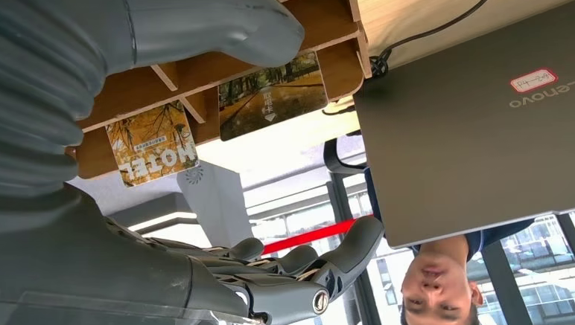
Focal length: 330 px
nearer item, the spot at pixel (142, 166) vs the spot at pixel (189, 221):
spot at pixel (142, 166)
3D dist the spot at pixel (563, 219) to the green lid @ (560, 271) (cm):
No green lid in view.
tree-lined path in view:
Yes.
the spot at pixel (487, 13) camera distance (cm):
38
